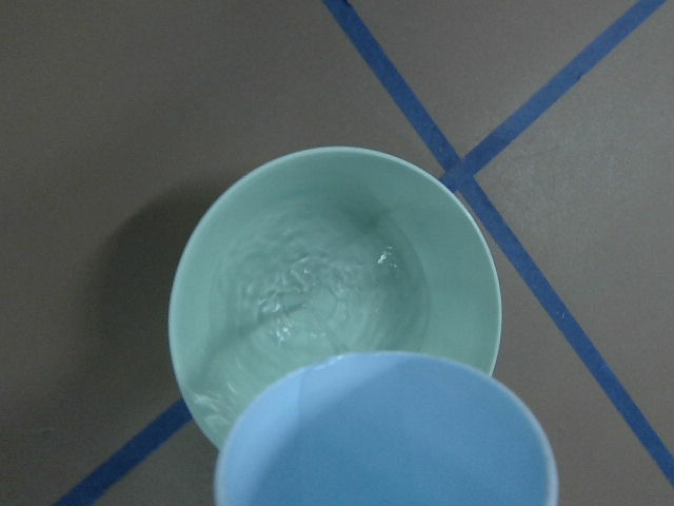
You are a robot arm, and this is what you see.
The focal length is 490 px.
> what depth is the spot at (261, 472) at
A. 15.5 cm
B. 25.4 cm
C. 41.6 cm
A.
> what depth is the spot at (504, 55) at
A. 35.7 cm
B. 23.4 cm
B.
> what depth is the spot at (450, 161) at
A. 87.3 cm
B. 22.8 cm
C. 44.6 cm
B.
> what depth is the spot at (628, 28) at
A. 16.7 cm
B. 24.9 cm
B.
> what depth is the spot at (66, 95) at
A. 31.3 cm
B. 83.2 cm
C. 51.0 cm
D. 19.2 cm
D.
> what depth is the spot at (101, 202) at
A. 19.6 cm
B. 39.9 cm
A.
